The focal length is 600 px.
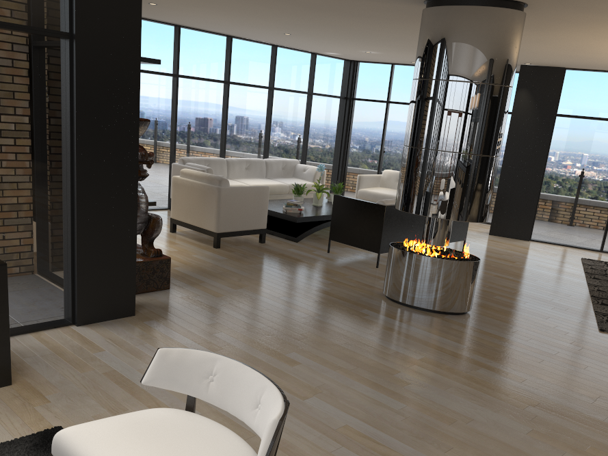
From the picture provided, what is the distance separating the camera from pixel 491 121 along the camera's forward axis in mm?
5308

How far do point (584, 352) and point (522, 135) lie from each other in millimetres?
5649

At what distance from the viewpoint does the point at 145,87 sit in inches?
356

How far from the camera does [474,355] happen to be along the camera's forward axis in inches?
184

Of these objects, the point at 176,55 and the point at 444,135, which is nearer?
the point at 444,135

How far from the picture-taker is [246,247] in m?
7.56

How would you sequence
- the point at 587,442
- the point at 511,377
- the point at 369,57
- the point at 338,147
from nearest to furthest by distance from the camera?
the point at 587,442 → the point at 511,377 → the point at 369,57 → the point at 338,147

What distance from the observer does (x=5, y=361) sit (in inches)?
134

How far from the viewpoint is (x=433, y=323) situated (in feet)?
17.5

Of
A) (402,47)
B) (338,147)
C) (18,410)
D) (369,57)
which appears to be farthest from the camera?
(338,147)

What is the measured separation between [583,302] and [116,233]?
16.3ft

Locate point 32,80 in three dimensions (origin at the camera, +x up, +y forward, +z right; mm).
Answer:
(954, 4028, -1766)

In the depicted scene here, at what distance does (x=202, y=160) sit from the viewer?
960 cm

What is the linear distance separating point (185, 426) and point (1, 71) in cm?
273

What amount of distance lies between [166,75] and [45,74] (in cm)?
527

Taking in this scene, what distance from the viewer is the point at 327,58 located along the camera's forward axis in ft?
38.2

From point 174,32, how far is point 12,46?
5.59 m

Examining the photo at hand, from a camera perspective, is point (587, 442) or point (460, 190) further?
point (460, 190)

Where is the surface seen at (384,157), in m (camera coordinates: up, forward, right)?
(1.38, 12.15, 1.60)

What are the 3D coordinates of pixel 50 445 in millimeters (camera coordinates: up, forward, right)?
(-1064, 2868, -1245)

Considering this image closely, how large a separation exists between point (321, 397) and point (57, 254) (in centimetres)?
218

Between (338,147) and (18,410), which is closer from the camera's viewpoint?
(18,410)

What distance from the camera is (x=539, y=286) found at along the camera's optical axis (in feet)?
23.3
